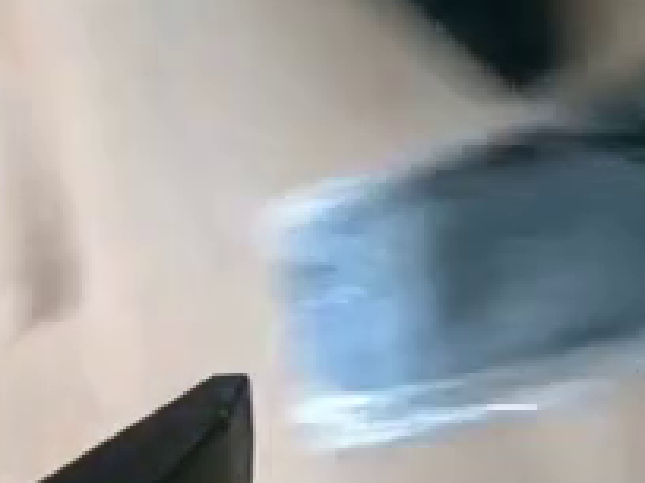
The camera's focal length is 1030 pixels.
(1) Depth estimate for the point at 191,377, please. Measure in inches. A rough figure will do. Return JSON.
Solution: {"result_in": 7}
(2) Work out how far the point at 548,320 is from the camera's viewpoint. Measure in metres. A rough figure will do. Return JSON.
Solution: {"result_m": 0.13}
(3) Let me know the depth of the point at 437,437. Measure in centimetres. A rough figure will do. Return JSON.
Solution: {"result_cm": 14}
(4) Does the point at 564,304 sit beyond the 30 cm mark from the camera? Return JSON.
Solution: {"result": false}
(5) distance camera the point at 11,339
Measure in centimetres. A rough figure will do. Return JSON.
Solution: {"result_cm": 23}
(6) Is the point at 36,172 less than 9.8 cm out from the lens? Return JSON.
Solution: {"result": false}
